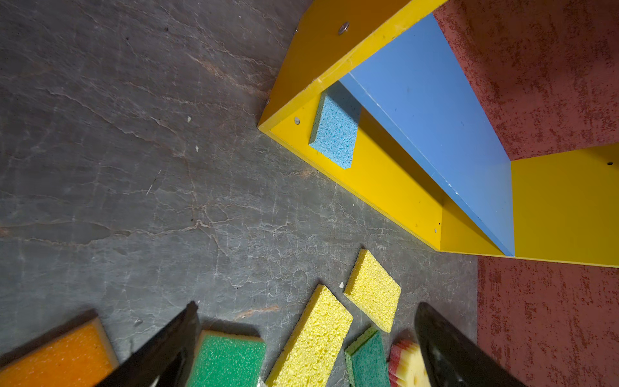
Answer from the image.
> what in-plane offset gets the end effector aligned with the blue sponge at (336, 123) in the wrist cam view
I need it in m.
right by 0.048m and up by 0.028m
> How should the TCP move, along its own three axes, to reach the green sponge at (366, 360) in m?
right by 0.090m, down by 0.266m and forward by 0.122m
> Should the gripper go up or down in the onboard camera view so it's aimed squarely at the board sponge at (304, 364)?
down
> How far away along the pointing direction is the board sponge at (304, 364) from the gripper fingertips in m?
0.085m
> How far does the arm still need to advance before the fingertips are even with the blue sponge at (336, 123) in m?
0.273m
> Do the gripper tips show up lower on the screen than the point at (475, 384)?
no
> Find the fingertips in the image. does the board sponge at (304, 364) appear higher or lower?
lower
